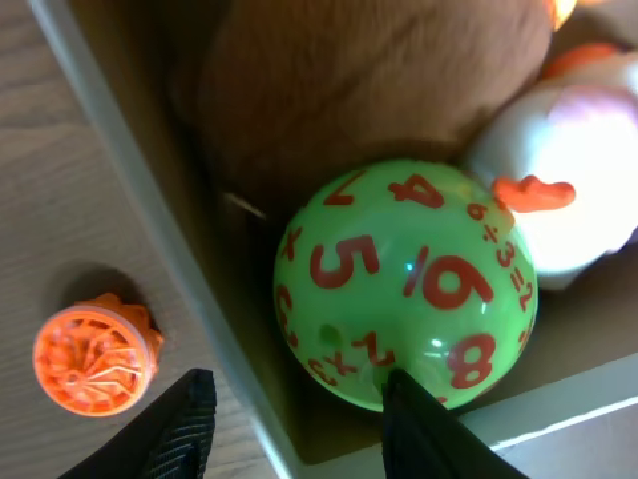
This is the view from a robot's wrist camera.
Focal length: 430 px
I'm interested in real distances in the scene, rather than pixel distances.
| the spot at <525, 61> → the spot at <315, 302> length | 81 mm. |
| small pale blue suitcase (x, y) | Not found. |
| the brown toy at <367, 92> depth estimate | 113 mm. |
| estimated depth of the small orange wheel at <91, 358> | 177 mm. |
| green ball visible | Yes. |
